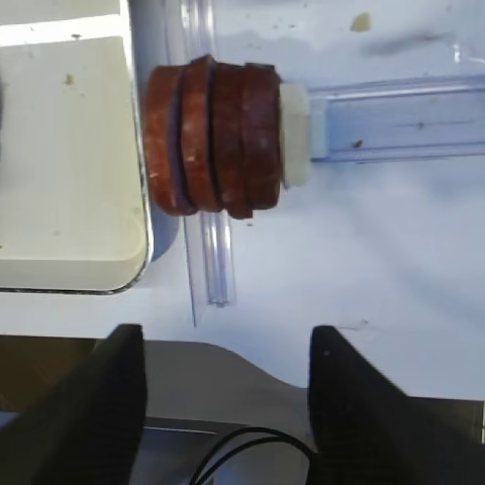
**To get the patties @ (210, 136) straight ahead of the gripper, up or down in its camera view?**
up

**The patties @ (210, 136): still ahead of the fingertips after they advance 190 mm in the direction they face? Reply YES or NO.**
NO

